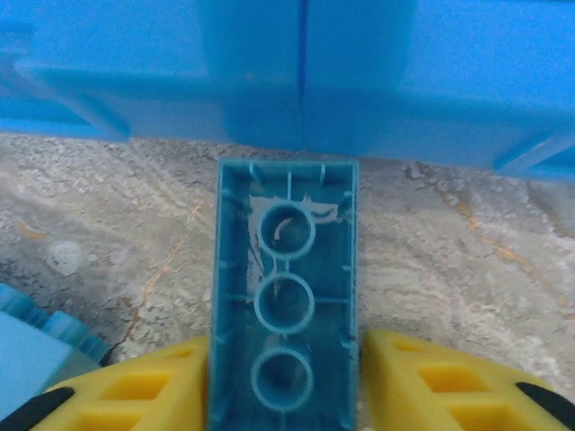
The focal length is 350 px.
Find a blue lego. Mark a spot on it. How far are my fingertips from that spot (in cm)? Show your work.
Where the fingertips would meet: pixel (292, 348), depth ≈ 9.3 cm
Blue lego: pixel (284, 349), depth ≈ 7.5 cm
Forward = object depth - fingertip depth = 7.5 - 9.3 = -1.8 cm
Right of the fingertips ≈ -0.2 cm
Down from the fingertips ≈ -0.7 cm
Distance = √(forward² + right² + down²) = √((-1.8)² + (-0.2)² + (-0.7)²) = 1.9 cm
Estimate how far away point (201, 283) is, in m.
0.100
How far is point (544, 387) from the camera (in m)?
0.062
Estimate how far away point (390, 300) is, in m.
0.096
